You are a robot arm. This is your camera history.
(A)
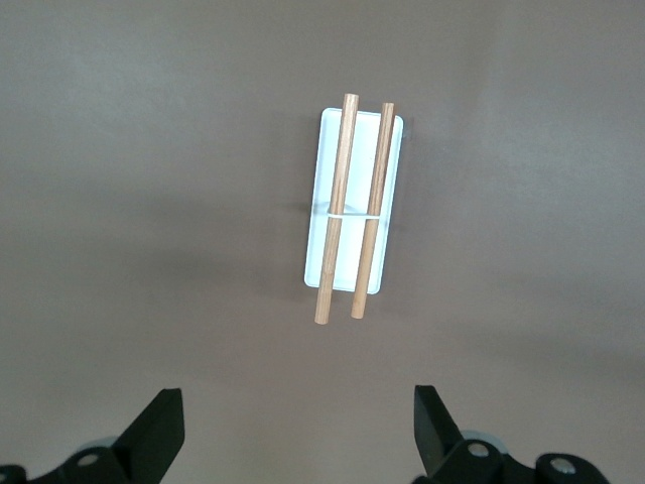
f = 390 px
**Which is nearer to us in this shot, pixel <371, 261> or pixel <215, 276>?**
Of pixel <371, 261> and pixel <215, 276>, the one in front from the camera's view is pixel <371, 261>.

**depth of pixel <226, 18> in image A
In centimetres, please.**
The picture puts pixel <226, 18> in image A at a depth of 49.0 cm.

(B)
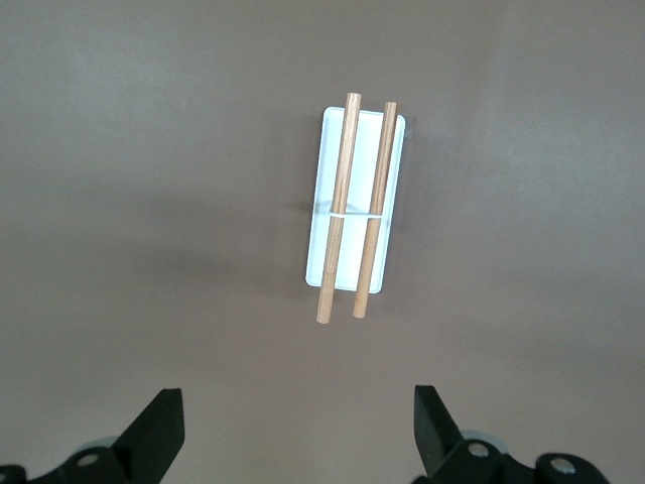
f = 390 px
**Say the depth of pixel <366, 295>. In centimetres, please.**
As far as I can tell, pixel <366, 295> is 44.7 cm from the camera.

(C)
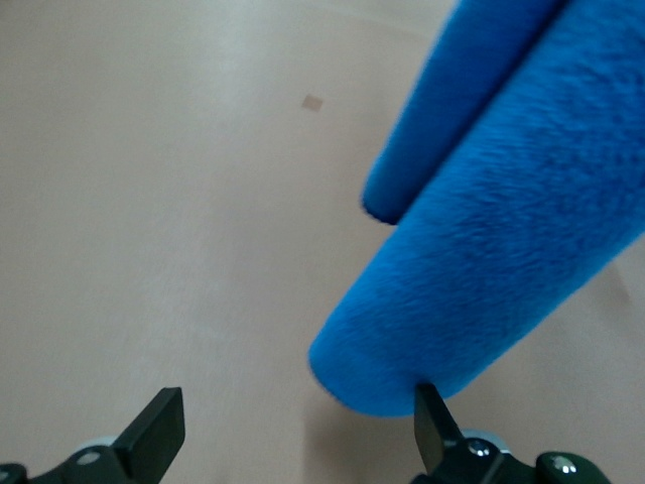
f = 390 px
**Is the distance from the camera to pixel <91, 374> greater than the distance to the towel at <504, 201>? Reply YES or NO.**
YES

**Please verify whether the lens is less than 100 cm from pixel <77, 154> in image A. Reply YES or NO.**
YES

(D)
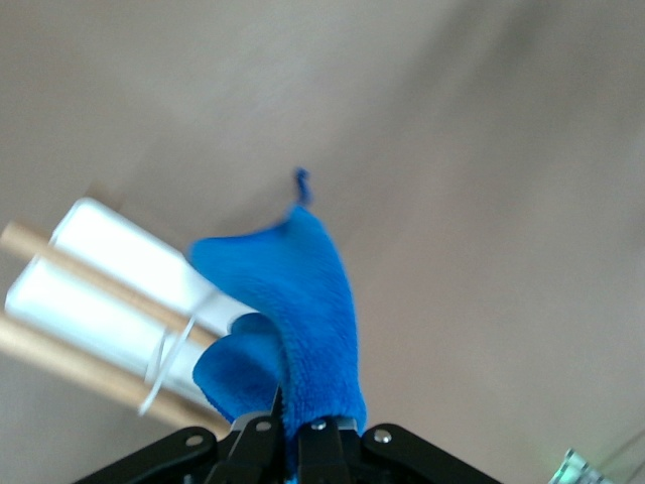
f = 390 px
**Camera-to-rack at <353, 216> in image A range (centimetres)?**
From the lens, the rack at <353, 216> in image A is about 44.5 cm away.

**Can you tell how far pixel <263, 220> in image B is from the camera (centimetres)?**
The picture puts pixel <263, 220> in image B at a depth of 53.7 cm.

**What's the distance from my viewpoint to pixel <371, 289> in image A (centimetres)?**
Measured from the camera, pixel <371, 289> in image A is 54.1 cm away.

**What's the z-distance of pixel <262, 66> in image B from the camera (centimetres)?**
The camera is separated from pixel <262, 66> in image B by 49.8 cm.

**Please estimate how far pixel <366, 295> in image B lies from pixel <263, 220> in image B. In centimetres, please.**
The 3D distance between pixel <366, 295> in image B and pixel <263, 220> in image B comes to 18.3 cm.

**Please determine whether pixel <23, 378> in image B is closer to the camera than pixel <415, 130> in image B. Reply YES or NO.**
NO

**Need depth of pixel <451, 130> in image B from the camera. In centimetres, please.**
Pixel <451, 130> in image B appears at a camera distance of 50.4 cm.

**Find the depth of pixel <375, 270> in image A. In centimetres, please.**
Relative to the camera, pixel <375, 270> in image A sits at a depth of 53.5 cm.

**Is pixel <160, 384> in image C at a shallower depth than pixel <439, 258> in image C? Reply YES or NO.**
NO

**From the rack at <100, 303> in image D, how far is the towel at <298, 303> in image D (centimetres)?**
The vector from the rack at <100, 303> in image D to the towel at <298, 303> in image D has a length of 27.5 cm.

